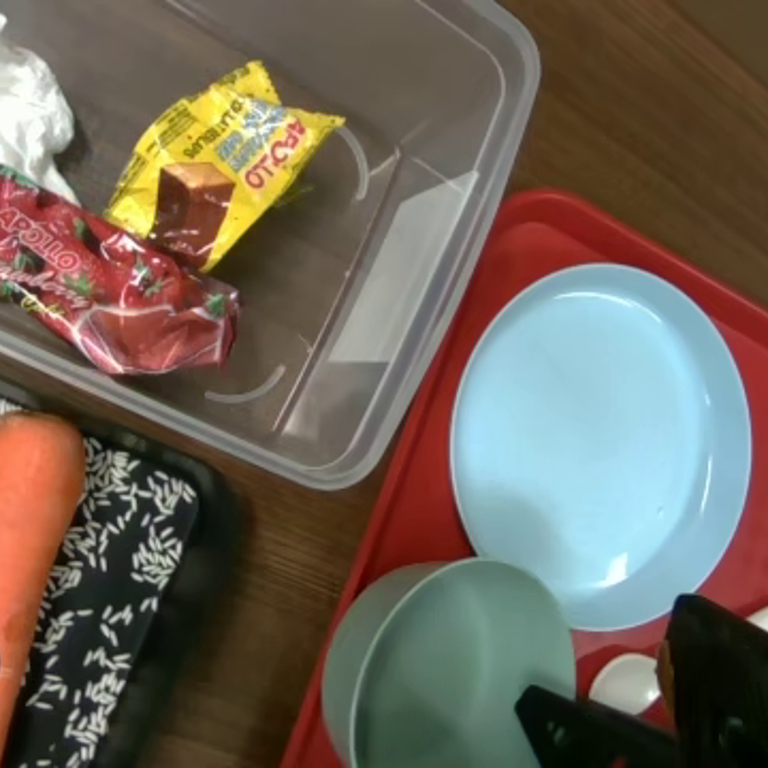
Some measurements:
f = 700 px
| jaw alignment to the yellow wrapper at <227, 148> | left: 42mm, then up: 36mm |
| TCP to the yellow wrapper at <227, 148> along tool axis | 220mm |
| gap fingertips the light blue plate at <600, 419> | 309mm |
| the orange carrot at <30, 455> horizontal side vs hand | left |
| the pale green bowl at <453, 630> lateral side | right |
| left or right the red wrapper at <146, 312> | left |
